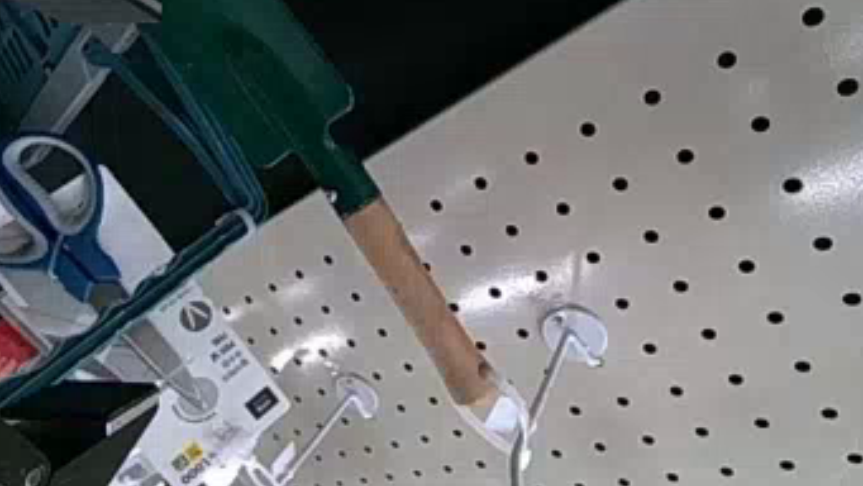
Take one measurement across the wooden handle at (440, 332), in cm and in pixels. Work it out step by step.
True span ≈ 8.7 cm
Edges: (363, 208), (485, 403)
Span in the image = sqrt((485 - 363)^2 + (403 - 208)^2) = 230 px
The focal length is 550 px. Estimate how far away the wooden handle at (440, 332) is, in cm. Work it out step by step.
Distance from the camera = focal length * true span / span in the image = 550 * 8.7 / 230 = 20.8 cm
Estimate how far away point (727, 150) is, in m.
0.220
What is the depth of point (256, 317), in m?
0.389
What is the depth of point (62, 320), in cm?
27.8
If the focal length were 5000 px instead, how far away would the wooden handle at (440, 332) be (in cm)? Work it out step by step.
Distance from the camera = focal length * true span / span in the image = 5000 * 8.7 / 230 = 189.1 cm
